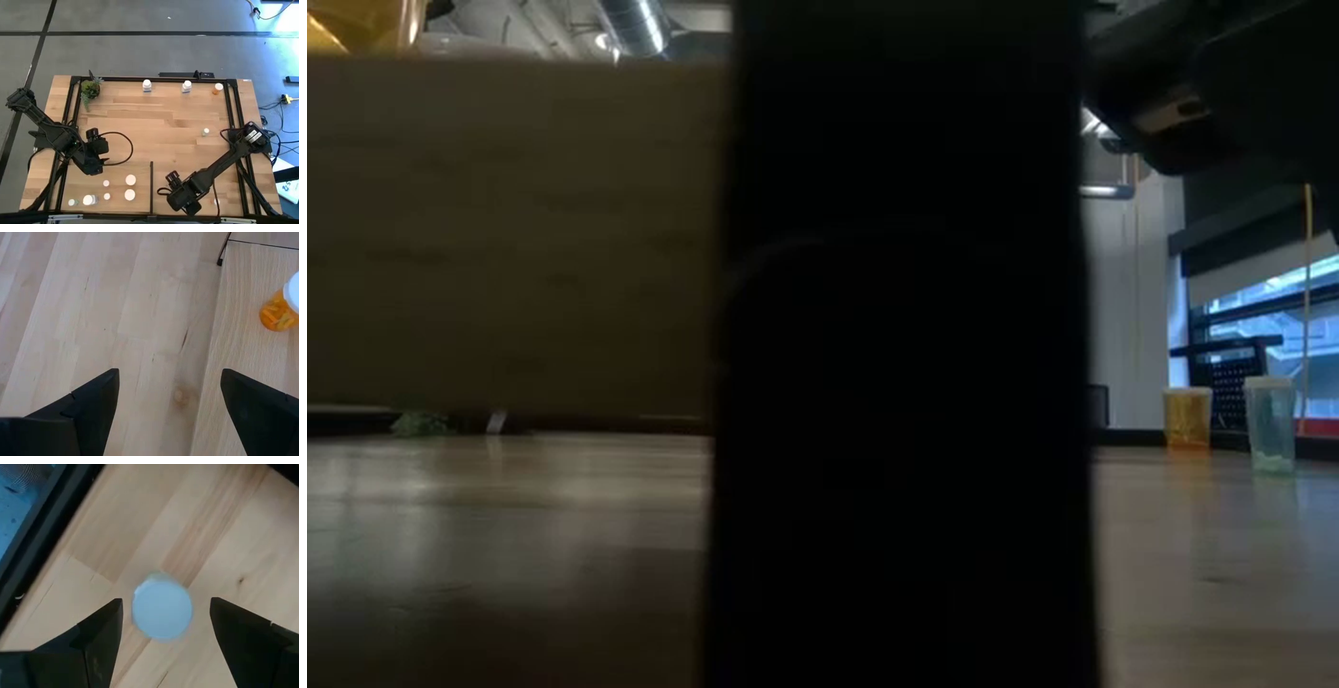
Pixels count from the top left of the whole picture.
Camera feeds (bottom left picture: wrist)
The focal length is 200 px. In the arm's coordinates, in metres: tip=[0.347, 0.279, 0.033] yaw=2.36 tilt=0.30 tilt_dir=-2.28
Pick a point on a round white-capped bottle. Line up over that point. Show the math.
Round white-capped bottle: pixel (162, 606)
Spot straight below the gripper: (168, 607)
Offset right in the image ≈ -0.004 m
Offset up in the image ≈ 0.006 m
Image right, in the arm's axes = (cos(yaw), sin(yaw)) = (cos(2.36), sin(2.36)) = (-0.710, 0.704)
Image up, in the arm's axes = (-sin(yaw), cos(yaw)) = (-0.704, -0.710)
Move = offset right × image right + offset up × image up = -0.004 × (-0.710, 0.704) + 0.006 × (-0.704, -0.710) = (-0.001, -0.007) m
Target = tip + move = (0.347, 0.279) + (-0.001, -0.007) = (0.346, 0.272) m
Distance to move = √((-0.001)² + (-0.007)²) = 0.007 m
Lined up to begin with (within 0.02 m)? 0.007 < 0.02, so yes
